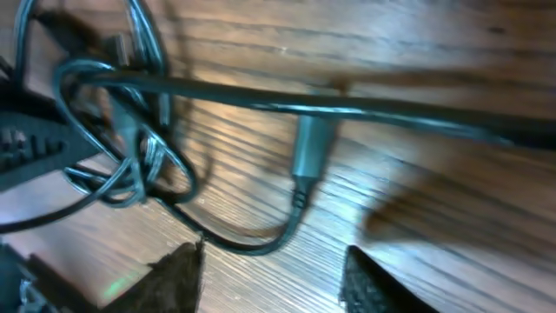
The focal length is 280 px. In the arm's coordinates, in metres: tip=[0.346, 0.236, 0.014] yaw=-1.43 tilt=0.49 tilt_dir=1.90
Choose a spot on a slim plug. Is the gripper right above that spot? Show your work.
Slim plug: pixel (309, 152)
Where the gripper would land: (299, 221)
Gap right in the picture ≈ 0.003 m
Gap up in the picture ≈ 0.033 m
Picture right, in the arm's axes = (cos(yaw), sin(yaw)) = (cos(-1.43), sin(-1.43)) = (0.140, -0.990)
Picture up, in the arm's axes = (-sin(yaw), cos(yaw)) = (0.990, 0.140)
Move = gap right · picture right + gap up · picture up = 0.003 · (0.140, -0.990) + 0.033 · (0.990, 0.140) = (0.033, 0.002) m
Target = tip + move = (0.346, 0.236) + (0.033, 0.002) = (0.379, 0.238) m
Distance to move = √(0.033² + 0.002²) = 0.033 m
Lined up (within 0.02 m)? 0.033 ≥ 0.02, so no
